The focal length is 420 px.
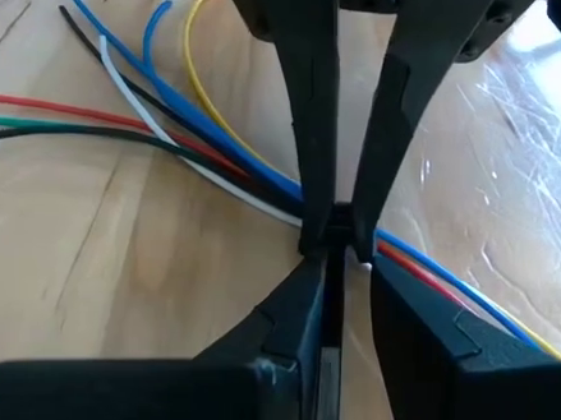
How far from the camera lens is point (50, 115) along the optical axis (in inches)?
5.36

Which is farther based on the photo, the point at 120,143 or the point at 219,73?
the point at 219,73

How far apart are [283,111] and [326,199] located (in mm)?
65

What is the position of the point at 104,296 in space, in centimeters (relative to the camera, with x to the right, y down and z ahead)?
(-4.2, 2.1, 10.2)

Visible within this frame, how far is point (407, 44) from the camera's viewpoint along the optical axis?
3.70 inches

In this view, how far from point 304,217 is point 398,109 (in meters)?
0.036

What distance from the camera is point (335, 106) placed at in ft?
0.331

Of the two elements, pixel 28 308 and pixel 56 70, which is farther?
pixel 56 70

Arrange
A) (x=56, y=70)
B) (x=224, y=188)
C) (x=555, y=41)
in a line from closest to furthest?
(x=224, y=188) → (x=56, y=70) → (x=555, y=41)

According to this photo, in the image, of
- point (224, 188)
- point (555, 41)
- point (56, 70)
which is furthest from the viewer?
point (555, 41)

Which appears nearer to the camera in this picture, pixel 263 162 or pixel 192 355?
pixel 192 355

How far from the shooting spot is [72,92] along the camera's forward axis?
0.144 m

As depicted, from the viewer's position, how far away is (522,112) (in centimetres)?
18.7

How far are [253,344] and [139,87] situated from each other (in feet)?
0.393

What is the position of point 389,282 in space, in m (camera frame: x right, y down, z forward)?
(0.023, 0.015, 0.086)

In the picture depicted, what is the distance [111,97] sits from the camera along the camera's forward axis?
0.481 ft

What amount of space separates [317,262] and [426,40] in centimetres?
5.8

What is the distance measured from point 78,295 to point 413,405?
78mm

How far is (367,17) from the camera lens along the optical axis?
8.65 inches

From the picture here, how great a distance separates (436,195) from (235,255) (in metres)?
0.076

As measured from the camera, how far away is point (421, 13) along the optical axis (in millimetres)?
91

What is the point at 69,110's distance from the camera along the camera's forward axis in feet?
0.454

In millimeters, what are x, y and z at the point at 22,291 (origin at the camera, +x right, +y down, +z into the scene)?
(-60, 19, 100)
